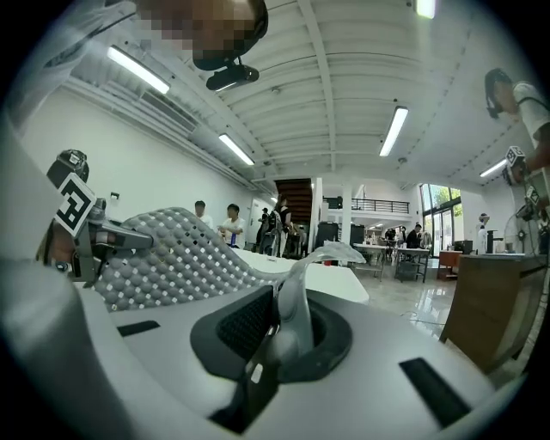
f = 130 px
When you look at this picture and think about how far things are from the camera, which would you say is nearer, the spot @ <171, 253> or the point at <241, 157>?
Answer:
the spot @ <171, 253>
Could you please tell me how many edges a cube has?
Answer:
A cube has 12 edges.
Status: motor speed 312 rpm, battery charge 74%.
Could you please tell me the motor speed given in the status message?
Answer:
The motor speed is 312 rpm.
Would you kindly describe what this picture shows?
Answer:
A fisheye view shows a large white indoor workspace with a grey gripper in the foreground, and tables and several people in the background.
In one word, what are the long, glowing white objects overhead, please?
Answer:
Lights
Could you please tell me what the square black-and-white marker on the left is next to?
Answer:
It is next to a grey surface with a dotted, dimpled pattern.
